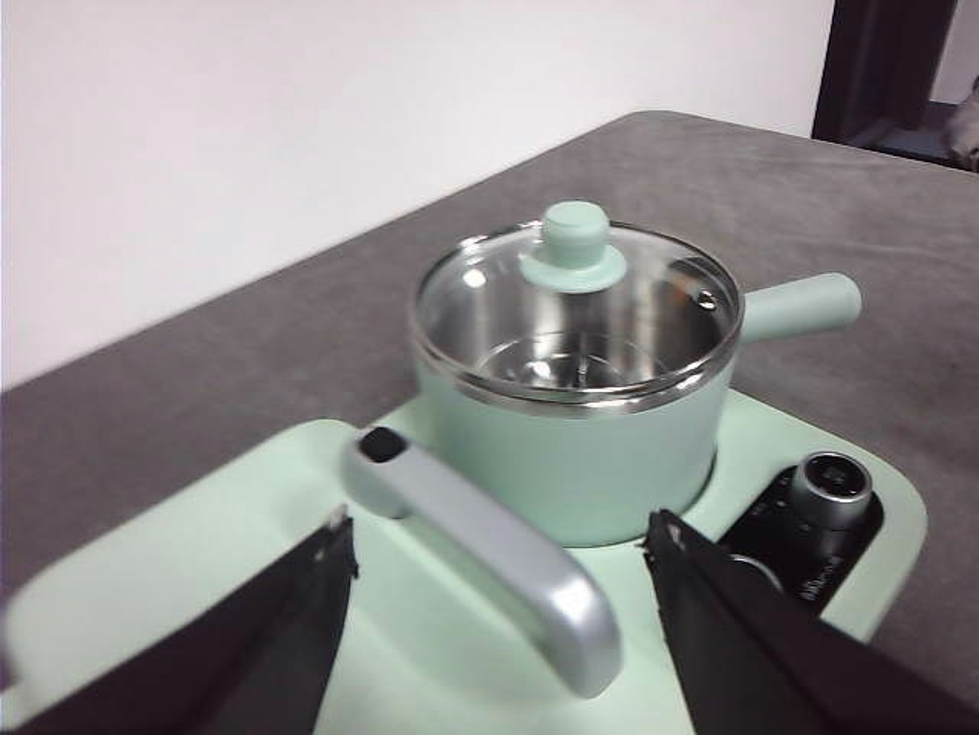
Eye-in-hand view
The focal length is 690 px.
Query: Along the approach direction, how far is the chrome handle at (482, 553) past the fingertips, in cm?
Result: The chrome handle at (482, 553): 9.8 cm.
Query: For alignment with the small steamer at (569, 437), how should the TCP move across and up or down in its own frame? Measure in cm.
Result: Move 2.7 cm right and 5.4 cm down.
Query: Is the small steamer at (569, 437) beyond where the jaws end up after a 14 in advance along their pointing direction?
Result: no
